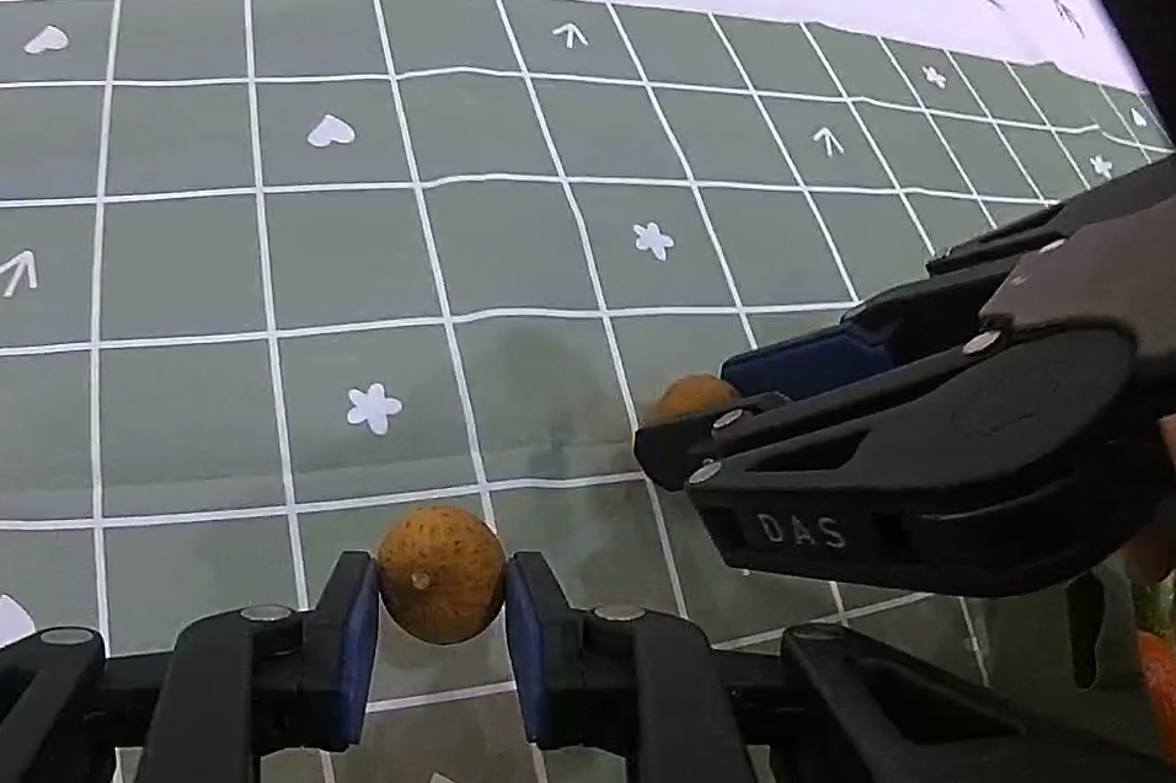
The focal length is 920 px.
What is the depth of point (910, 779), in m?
0.063
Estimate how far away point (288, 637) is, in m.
0.109
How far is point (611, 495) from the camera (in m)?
0.237
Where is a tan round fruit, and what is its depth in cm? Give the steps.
Position in the image: (437, 559)
Opposite edges: (440, 505), (440, 644)
Apparent span = 644 − 505 = 139 px
Physical span ≈ 2.4 cm
Distance from the camera = focal length × physical span / apparent span = 920 × 2.4 / 139 = 15.9 cm
